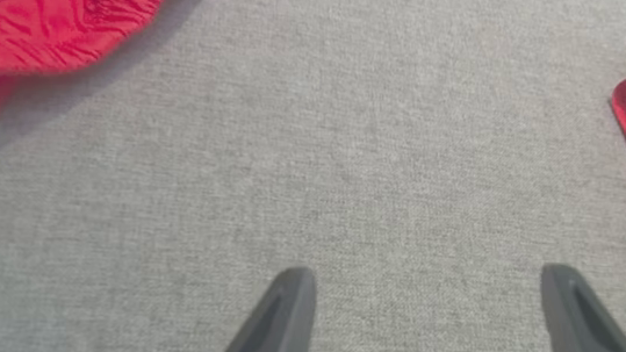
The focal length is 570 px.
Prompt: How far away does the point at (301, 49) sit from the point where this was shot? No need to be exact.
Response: 22 centimetres, roughly.

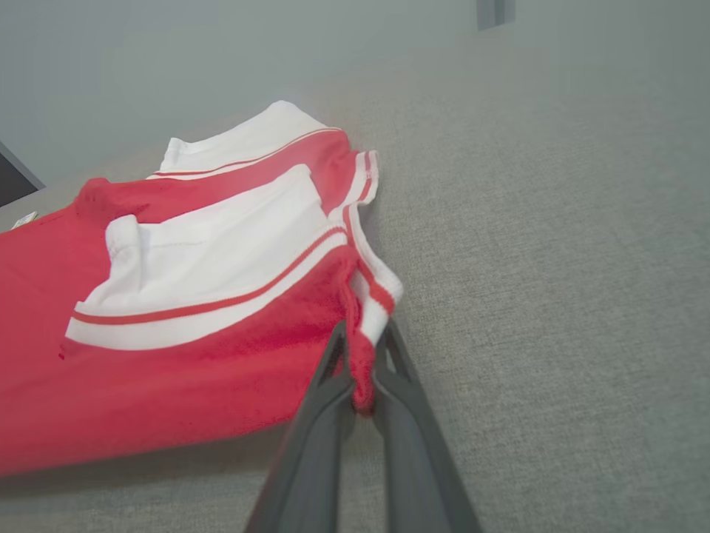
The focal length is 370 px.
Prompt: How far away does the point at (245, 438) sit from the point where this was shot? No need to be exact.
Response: 15 centimetres, roughly.

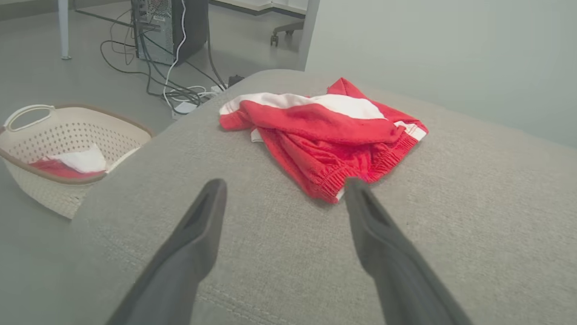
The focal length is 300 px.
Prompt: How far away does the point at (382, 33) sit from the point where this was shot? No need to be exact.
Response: 76 centimetres, roughly.

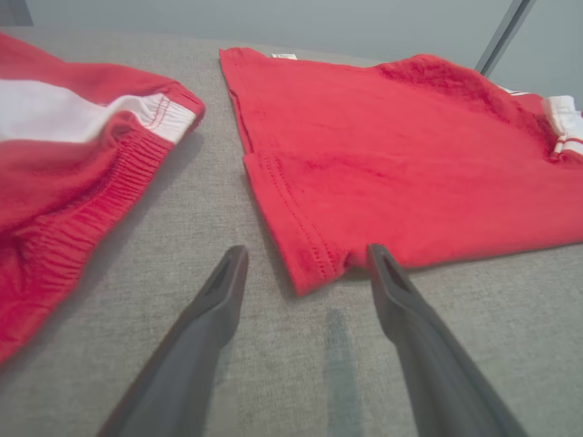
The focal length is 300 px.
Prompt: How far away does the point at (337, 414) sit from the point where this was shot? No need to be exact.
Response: 11 centimetres, roughly.

